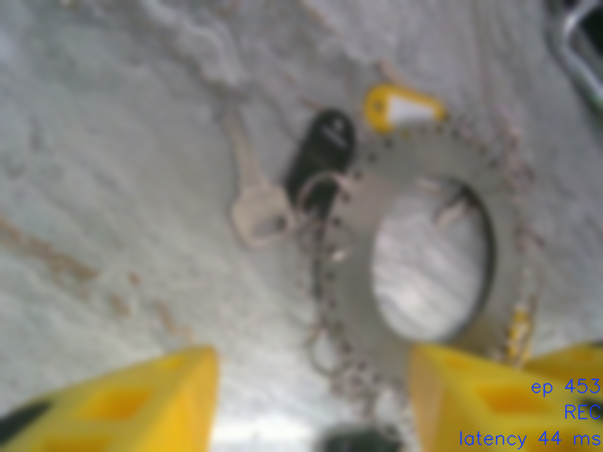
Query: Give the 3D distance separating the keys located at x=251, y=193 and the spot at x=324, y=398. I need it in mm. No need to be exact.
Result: Somewhere around 93 mm.
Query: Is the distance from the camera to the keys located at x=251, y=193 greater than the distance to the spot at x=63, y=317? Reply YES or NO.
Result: YES
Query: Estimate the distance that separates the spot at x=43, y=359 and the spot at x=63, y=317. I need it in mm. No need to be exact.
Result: Close to 13 mm.
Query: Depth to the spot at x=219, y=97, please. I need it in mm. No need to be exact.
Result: 136 mm, roughly.
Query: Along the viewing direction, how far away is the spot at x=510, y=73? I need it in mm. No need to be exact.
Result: Close to 225 mm.
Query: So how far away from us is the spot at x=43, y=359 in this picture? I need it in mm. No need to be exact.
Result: It's 110 mm away.
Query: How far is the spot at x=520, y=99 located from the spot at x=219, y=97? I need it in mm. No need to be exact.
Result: Around 195 mm.
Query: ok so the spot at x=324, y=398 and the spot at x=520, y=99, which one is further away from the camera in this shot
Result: The spot at x=520, y=99 is the more distant one.
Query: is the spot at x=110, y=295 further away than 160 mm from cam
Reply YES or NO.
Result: NO
